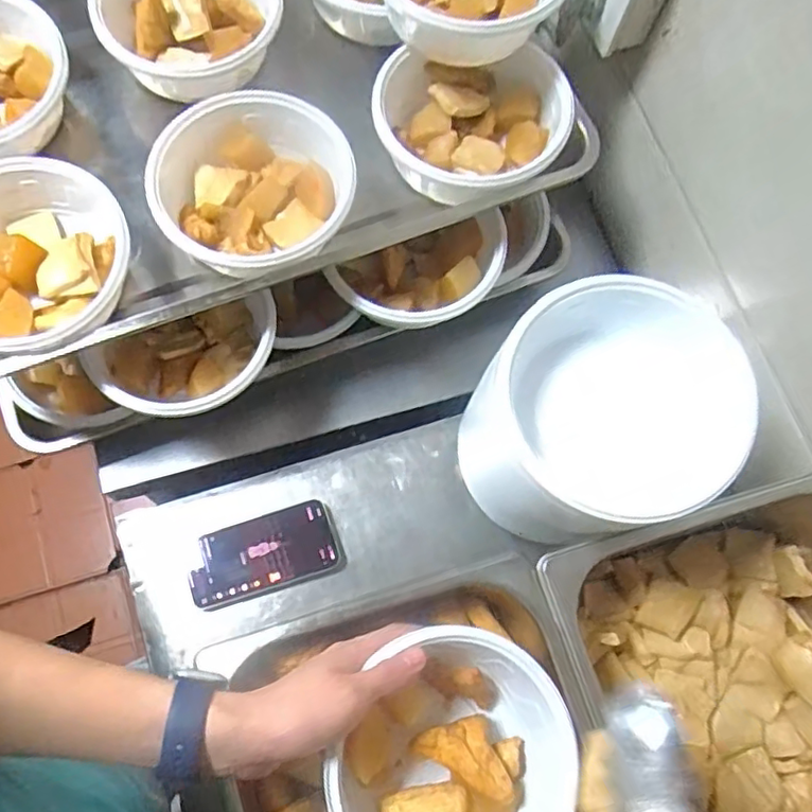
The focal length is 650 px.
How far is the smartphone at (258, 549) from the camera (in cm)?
61.5
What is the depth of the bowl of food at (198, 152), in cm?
54.7
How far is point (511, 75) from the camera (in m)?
0.539
